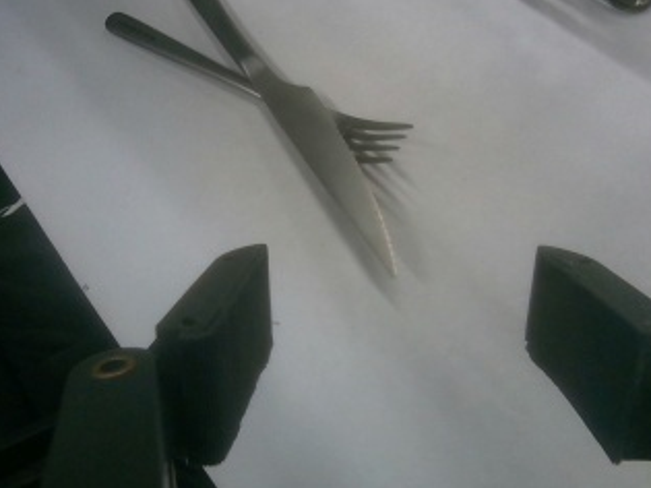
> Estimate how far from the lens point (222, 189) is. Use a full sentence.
In camera coordinates, point (222, 189) has a depth of 209 millimeters.
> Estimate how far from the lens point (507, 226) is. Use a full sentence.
In camera coordinates, point (507, 226) has a depth of 178 millimeters.
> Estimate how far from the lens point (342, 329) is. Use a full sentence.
In camera coordinates, point (342, 329) has a depth of 179 millimeters.
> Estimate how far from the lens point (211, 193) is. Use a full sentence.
In camera coordinates, point (211, 193) has a depth of 209 millimeters.
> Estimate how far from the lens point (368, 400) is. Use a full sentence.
In camera coordinates, point (368, 400) has a depth of 169 millimeters.
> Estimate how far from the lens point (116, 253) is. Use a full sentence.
In camera coordinates, point (116, 253) has a depth of 210 millimeters.
